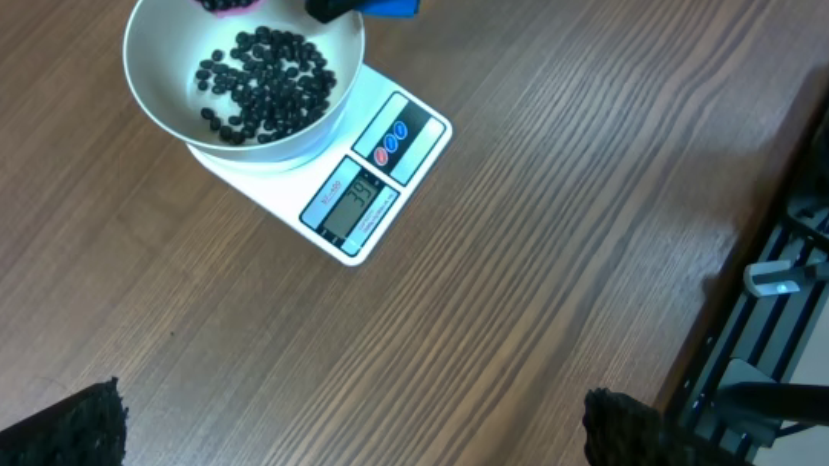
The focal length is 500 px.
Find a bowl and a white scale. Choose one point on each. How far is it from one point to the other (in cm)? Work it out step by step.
Bowl: at (175, 34), depth ≈ 38.1 cm
White scale: at (336, 192), depth ≈ 40.2 cm
Difference across the image ≈ 17.2 cm
Depth difference = 40.2 - 38.1 = 2.1 cm
Distance = √(difference across the image² + depth difference²) = √(17.2² + 2.1²) = 17.3 cm
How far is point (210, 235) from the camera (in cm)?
41.4
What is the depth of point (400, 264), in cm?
41.1
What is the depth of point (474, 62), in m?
0.458
